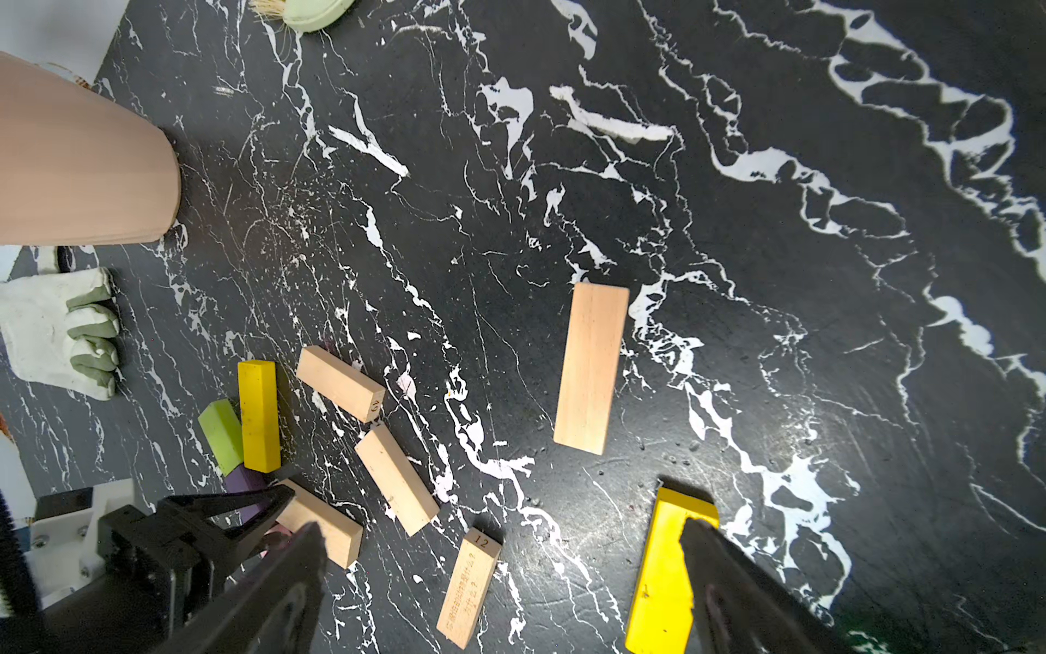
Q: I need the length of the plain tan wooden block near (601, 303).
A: 89 mm.
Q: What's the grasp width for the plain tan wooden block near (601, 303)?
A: 29 mm.
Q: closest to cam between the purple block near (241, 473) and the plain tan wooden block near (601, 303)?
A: The plain tan wooden block.
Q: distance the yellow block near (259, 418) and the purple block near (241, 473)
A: 57 mm.
